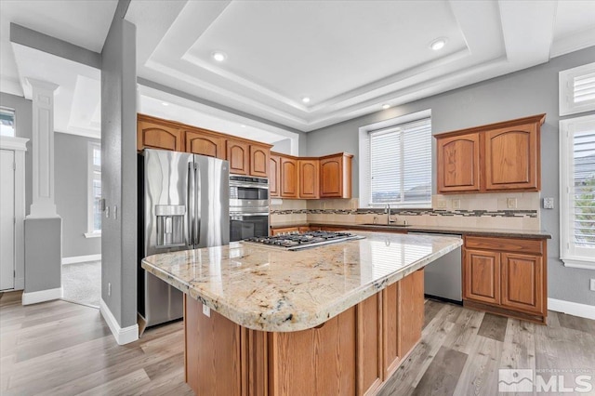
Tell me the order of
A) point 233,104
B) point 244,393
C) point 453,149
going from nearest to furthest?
point 244,393 < point 453,149 < point 233,104

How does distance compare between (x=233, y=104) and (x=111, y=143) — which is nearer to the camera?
(x=111, y=143)

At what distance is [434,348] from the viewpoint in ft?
7.23

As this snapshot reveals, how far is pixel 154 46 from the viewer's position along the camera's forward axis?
2701mm

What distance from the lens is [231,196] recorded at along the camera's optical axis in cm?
360

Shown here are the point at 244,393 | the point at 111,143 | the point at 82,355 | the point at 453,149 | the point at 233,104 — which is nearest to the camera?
the point at 244,393

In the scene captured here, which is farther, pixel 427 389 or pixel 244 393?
pixel 427 389

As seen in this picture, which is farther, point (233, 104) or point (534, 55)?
point (233, 104)

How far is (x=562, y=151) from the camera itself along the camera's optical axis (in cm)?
290

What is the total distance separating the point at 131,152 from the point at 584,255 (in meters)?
4.60

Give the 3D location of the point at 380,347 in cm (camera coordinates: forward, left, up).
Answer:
(155, -48, -87)

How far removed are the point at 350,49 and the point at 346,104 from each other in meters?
1.37

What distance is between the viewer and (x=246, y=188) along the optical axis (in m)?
3.85

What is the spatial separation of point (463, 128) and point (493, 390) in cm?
295

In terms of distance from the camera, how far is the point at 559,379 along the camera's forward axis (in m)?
1.80

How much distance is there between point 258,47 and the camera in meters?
2.99

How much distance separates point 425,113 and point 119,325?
4567 mm

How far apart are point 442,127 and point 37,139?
539 centimetres

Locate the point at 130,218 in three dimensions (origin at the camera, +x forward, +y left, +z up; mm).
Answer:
(2365, 1481, -186)

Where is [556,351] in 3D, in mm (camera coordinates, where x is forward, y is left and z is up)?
(2123, -2062, -1225)

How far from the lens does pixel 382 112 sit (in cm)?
445

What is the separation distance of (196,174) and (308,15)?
6.34ft

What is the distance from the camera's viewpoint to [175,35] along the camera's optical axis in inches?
104
